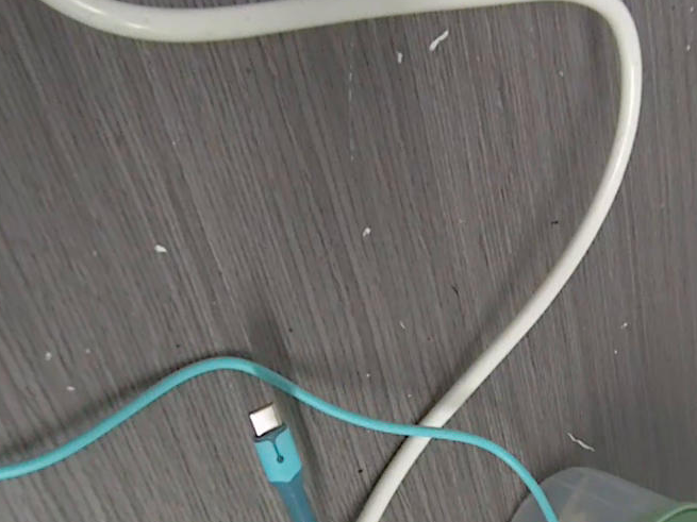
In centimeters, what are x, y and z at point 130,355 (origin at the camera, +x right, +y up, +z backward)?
(-6.3, -2.6, -20.5)

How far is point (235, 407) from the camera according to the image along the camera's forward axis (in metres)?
0.225

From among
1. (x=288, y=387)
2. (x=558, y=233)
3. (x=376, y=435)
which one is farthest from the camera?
(x=558, y=233)

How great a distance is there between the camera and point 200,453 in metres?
0.220

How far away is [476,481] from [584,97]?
15.3cm

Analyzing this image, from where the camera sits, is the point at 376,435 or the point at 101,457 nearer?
the point at 101,457

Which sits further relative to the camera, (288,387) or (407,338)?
(407,338)

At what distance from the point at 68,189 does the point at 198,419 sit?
0.243 feet

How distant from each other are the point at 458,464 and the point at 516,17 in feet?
0.526

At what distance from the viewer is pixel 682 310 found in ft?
1.174

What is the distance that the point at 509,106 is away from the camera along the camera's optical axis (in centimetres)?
27.5

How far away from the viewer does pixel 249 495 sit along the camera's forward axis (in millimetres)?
232

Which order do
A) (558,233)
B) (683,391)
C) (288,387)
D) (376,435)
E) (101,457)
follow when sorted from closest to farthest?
(101,457) → (288,387) → (376,435) → (558,233) → (683,391)

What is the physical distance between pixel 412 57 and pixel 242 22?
0.260 feet

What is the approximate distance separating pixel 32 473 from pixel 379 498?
120 mm

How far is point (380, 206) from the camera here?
0.248 m

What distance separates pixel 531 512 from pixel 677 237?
0.144m

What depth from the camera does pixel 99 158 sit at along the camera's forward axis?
0.642 ft

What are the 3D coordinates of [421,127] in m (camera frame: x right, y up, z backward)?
(0.026, 0.042, -0.253)

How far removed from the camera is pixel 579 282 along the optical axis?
12.22 inches

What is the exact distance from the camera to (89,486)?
0.664 feet

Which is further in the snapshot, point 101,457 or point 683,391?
point 683,391

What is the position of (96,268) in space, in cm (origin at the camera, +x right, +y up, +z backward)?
(-6.9, -0.3, -19.8)
